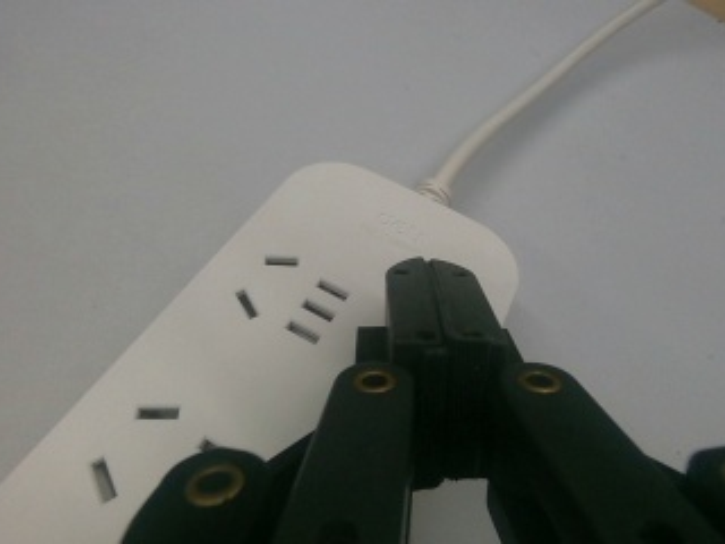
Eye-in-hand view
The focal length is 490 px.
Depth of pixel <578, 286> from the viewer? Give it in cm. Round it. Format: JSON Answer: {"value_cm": 17}
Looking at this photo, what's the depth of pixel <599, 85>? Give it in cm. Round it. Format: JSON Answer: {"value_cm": 24}
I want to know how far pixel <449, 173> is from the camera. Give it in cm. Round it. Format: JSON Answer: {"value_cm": 16}
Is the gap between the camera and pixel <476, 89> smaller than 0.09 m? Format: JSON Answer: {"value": false}
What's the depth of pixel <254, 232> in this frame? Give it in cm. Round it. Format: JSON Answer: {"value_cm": 12}
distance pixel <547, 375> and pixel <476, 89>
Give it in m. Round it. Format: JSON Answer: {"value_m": 0.18}
